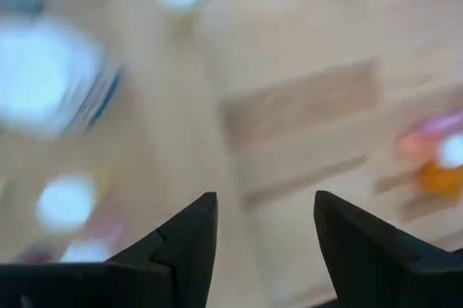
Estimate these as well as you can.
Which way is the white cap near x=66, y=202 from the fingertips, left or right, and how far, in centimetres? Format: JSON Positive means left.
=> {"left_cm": 10.0}
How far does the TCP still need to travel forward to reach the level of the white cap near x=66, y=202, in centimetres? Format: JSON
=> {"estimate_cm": 3.9}
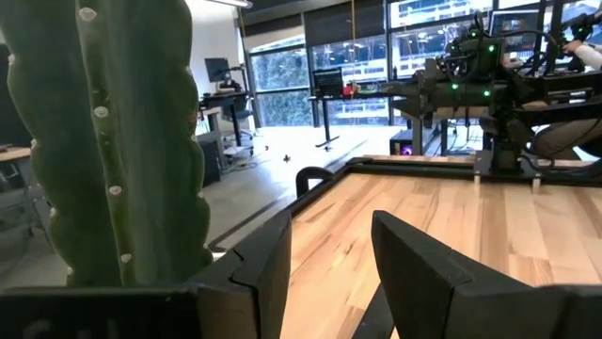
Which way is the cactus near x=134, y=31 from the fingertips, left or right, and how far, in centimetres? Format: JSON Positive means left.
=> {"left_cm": 7.4}
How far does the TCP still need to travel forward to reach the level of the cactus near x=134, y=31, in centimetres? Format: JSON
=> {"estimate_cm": 2.8}
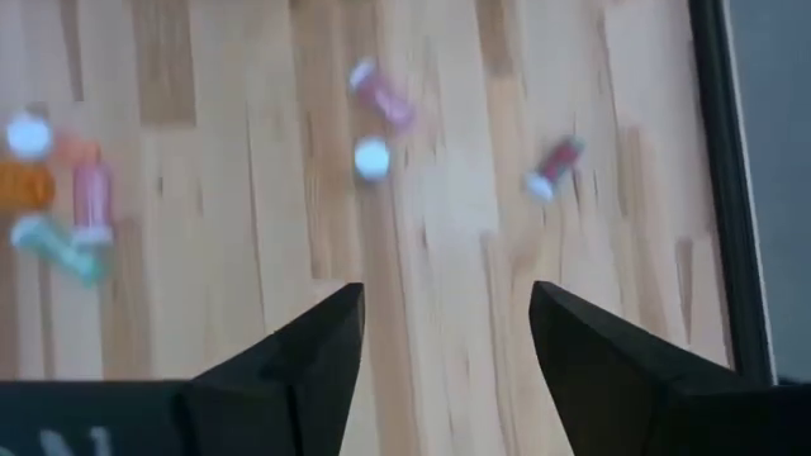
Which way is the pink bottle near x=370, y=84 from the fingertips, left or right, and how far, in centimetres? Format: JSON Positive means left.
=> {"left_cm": 4.9}
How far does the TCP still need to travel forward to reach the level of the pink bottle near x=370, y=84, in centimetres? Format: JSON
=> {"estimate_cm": 29.9}
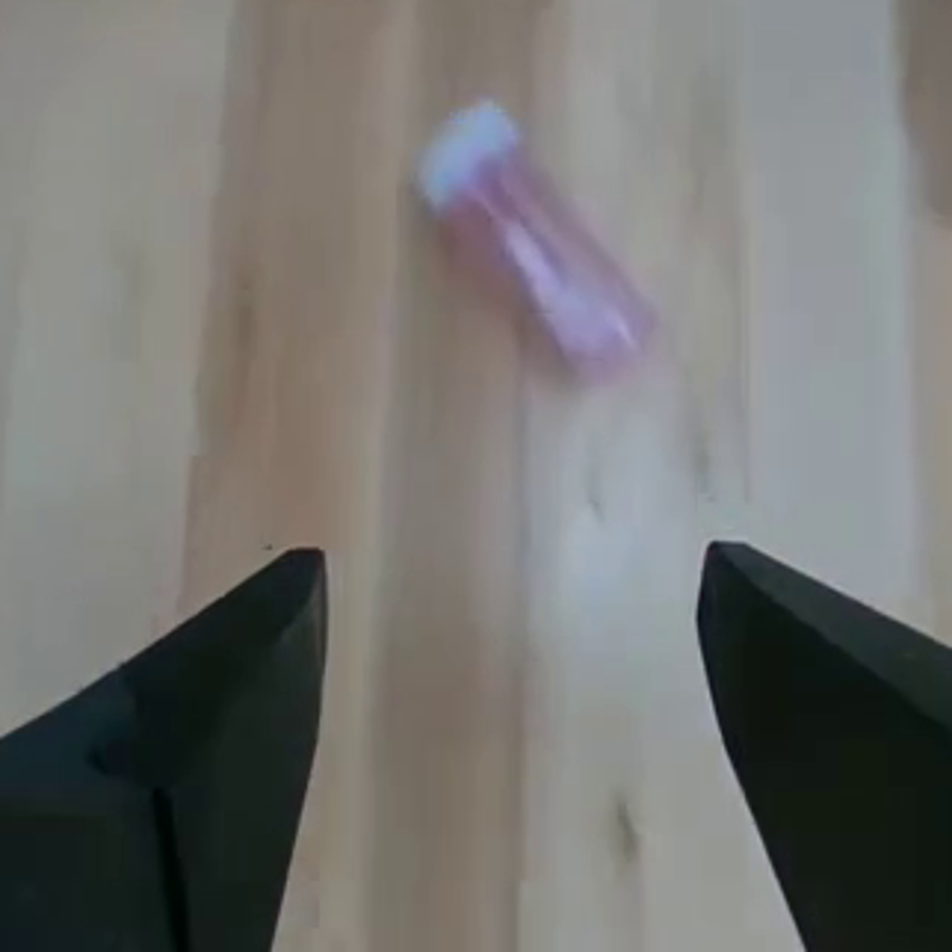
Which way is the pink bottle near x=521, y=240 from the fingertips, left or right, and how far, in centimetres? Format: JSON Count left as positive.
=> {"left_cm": -1.2}
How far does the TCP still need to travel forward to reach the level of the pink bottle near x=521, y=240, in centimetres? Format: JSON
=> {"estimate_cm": 13.7}
